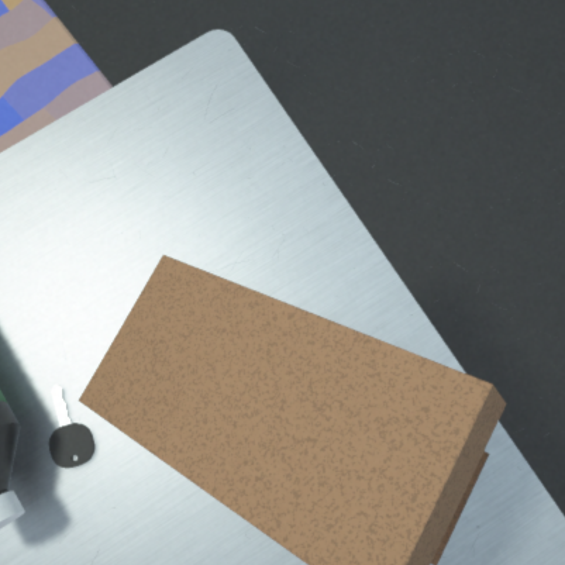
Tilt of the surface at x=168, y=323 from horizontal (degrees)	31°
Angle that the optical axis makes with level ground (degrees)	76°
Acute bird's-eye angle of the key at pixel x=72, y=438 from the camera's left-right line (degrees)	73°
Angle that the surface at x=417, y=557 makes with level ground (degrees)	59°
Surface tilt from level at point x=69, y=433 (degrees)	1°
